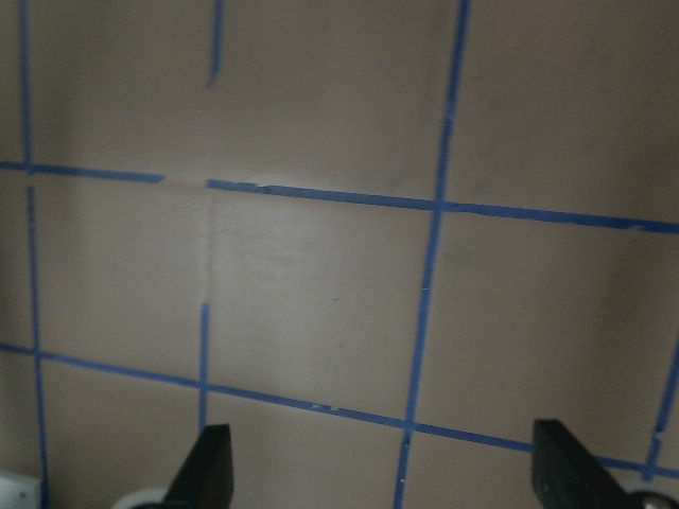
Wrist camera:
How far from the camera would you say the spot at pixel (428, 251) is? Use a full sentence. From the lens, the spot at pixel (428, 251) is about 19.2 in away.
How much more distant than the spot at pixel (384, 121) is the spot at pixel (3, 467)? Use a full sentence. The distance from the camera to the spot at pixel (3, 467) exceeds that to the spot at pixel (384, 121) by 8.7 in.
What distance is the spot at pixel (605, 95) from the camera at? Use a full sentence. Relative to the camera, the spot at pixel (605, 95) sits at a depth of 16.8 in.
i need the depth for the spot at pixel (273, 343)
Use a full sentence. The spot at pixel (273, 343) has a depth from the camera of 21.7 in.
What's the range from the camera to the spot at pixel (171, 198)? Use a full sentence. The spot at pixel (171, 198) sits 21.5 in from the camera.
Next, the distance between the spot at pixel (605, 95) and the spot at pixel (348, 292). Use a full sentence. The spot at pixel (605, 95) and the spot at pixel (348, 292) sit about 11.8 in from each other.
Tell me the distance from the camera to the spot at pixel (348, 292). Use a full sentence. The distance from the camera to the spot at pixel (348, 292) comes out to 20.4 in.
